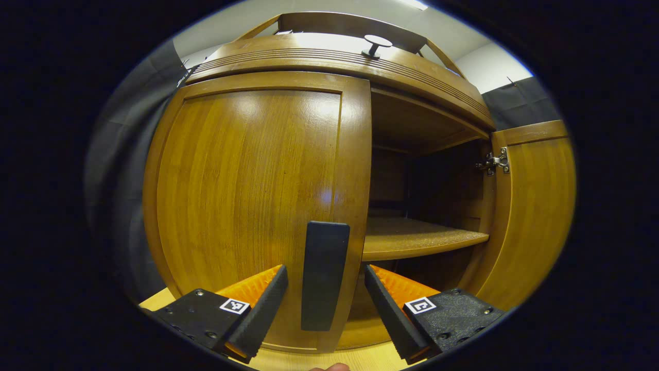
* **measured depth of the spot at pixel (x=333, y=103) (cm):** 15.2
* **larger camera distance the spot at pixel (x=368, y=175) or the black vertical handle near (x=324, y=275):** spot at pixel (x=368, y=175)
* **measured distance the black vertical handle near (x=324, y=275) to the shelf near (x=417, y=239) (cm):** 17.3
* **the spot at pixel (x=298, y=247) compared to the shelf near (x=417, y=239), nearer:** spot at pixel (x=298, y=247)
